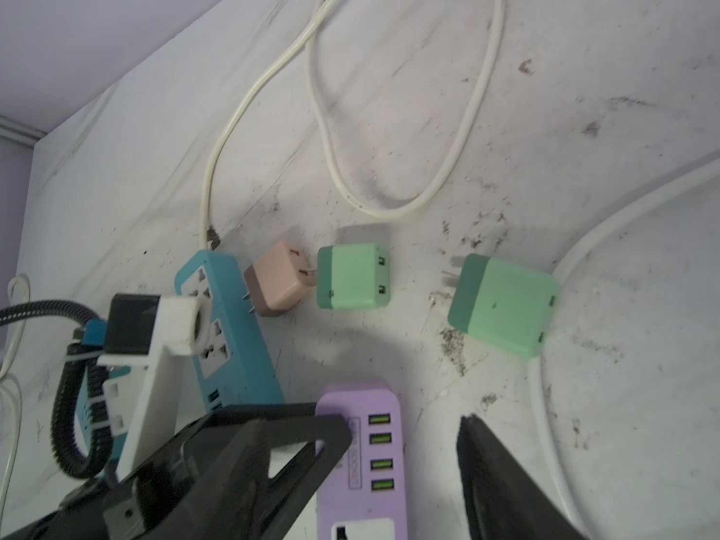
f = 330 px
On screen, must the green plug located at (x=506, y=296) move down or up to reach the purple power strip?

down

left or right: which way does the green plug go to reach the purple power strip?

left

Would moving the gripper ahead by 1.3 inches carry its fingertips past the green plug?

No.

